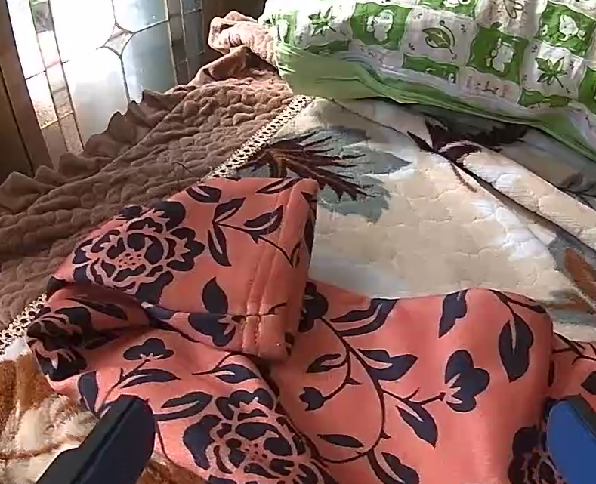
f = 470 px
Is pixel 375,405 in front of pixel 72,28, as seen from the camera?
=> yep
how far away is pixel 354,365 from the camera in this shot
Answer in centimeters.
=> 23.2
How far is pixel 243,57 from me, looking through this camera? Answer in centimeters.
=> 47.3
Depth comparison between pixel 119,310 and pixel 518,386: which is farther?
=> pixel 119,310
